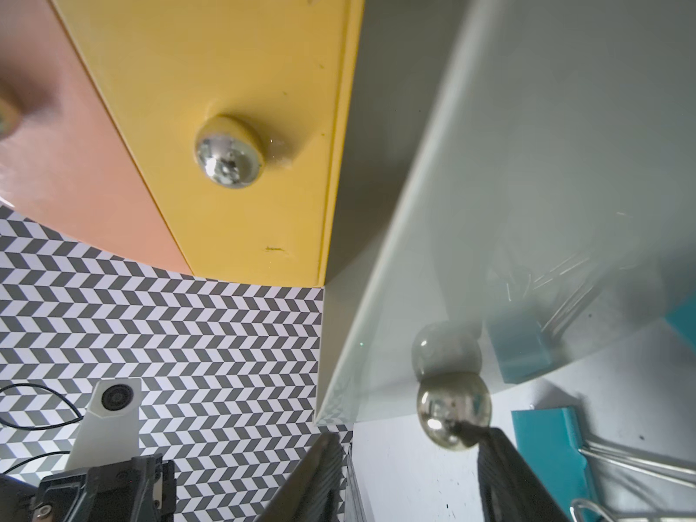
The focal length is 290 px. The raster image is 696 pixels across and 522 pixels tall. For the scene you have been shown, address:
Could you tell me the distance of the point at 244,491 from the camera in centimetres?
61.7

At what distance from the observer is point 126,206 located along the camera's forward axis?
0.466 ft

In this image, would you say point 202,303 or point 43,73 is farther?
point 202,303

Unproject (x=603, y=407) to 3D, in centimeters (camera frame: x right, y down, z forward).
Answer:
(8.4, 4.5, 8.5)

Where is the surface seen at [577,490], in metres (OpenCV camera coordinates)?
(0.076, 0.071, 0.085)

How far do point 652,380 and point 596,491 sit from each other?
42mm

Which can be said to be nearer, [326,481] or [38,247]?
[326,481]

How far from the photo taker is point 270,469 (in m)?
0.627

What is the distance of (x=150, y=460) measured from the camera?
0.862ft

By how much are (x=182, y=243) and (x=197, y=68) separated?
10.5cm

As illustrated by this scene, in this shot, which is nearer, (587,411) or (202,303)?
(587,411)

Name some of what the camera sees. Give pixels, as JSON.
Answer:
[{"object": "metal knob", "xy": [453, 416]}]

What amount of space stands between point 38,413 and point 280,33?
76.6 cm

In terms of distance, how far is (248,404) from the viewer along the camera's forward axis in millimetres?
628

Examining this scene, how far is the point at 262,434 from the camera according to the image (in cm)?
62.9

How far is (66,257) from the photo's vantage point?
586 millimetres

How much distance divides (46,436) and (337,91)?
773 mm

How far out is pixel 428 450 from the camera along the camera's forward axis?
0.210 metres
